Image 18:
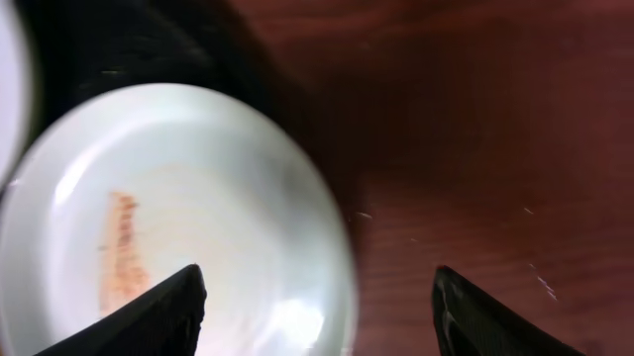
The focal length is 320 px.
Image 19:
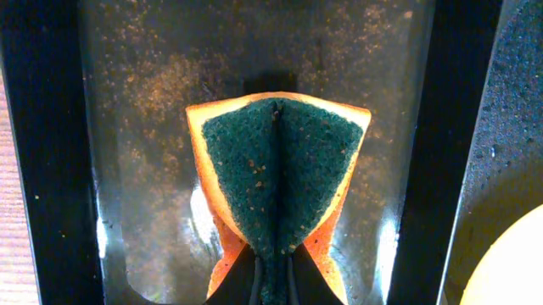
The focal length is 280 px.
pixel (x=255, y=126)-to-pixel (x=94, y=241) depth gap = 7.9cm.
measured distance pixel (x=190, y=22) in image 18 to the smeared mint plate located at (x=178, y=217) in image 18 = 11.0cm.
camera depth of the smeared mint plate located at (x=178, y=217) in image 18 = 17.6cm.
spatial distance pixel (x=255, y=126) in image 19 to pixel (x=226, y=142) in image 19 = 0.9cm.
